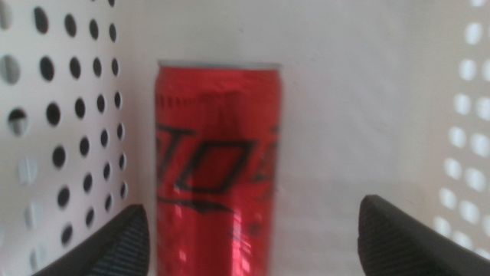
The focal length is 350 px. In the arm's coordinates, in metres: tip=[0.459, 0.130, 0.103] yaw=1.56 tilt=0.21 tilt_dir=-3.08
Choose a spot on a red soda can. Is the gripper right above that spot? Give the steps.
Red soda can: at (218, 165)
Where the gripper would land: (255, 192)
Gap right in the picture ≈ -0.016 m
Gap up in the picture ≈ 0.015 m
Picture right, in the arm's axes = (cos(yaw), sin(yaw)) = (cos(1.56), sin(1.56)) = (0.011, 1.000)
Picture up, in the arm's axes = (-sin(yaw), cos(yaw)) = (-1.000, 0.011)
Move = gap right · picture right + gap up · picture up = -0.016 · (0.011, 1.000) + 0.015 · (-1.000, 0.011) = (-0.015, -0.016) m
Goal = tip + move = (0.459, 0.130) + (-0.015, -0.016) = (0.444, 0.114) m
Length of the move = √((-0.015)² + (-0.016)²) = 0.022 m
Lined up (within 0.02 m)? 0.022 ≥ 0.02, so no
